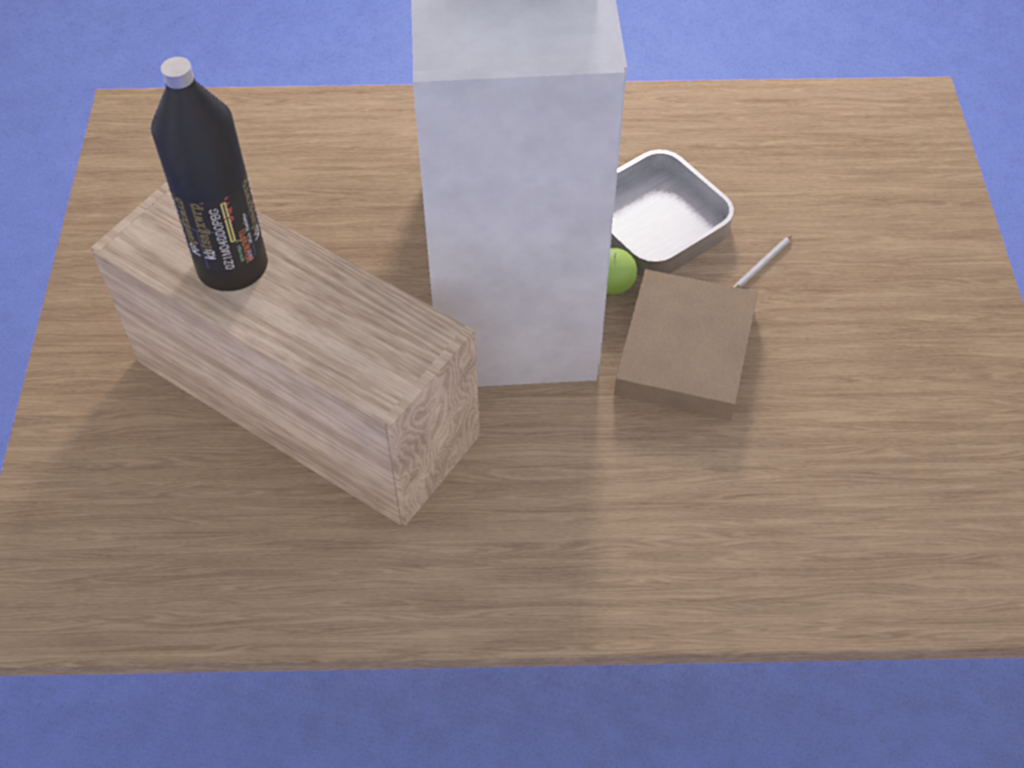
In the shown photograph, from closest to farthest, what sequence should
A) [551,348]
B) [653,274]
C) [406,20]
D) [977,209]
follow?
[551,348] → [653,274] → [977,209] → [406,20]

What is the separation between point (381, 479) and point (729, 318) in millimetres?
544

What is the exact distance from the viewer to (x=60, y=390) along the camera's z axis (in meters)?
1.73

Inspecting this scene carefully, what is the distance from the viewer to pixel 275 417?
5.232 ft

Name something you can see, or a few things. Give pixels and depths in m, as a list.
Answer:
- tray [667,212]: 1.904 m
- bottle [208,181]: 1.373 m

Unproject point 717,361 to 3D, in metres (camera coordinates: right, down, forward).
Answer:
(0.277, -0.030, 1.699)

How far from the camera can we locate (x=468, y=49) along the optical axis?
130.6cm

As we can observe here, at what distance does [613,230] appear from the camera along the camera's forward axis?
1837 mm

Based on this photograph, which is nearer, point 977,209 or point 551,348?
point 551,348

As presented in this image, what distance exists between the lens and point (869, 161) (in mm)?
1968

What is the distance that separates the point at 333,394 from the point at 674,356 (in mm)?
502

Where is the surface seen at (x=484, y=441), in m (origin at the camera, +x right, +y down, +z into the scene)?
(-0.037, 0.076, 1.676)

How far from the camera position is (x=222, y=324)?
149.6 cm

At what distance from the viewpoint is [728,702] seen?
213.4cm

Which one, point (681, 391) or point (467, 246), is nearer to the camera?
point (467, 246)

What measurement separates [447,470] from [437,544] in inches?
4.07

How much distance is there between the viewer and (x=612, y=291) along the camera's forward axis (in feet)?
5.87

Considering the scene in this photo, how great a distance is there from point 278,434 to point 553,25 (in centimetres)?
63.8
